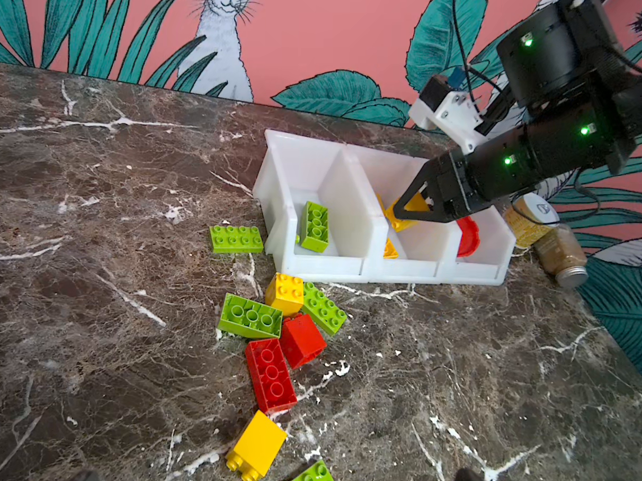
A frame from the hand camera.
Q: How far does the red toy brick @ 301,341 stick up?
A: 1.2 inches
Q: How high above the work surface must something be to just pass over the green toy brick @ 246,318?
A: 0.9 inches
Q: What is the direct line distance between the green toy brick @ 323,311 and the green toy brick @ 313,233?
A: 4.0 inches
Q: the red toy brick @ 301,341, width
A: 1.7 inches
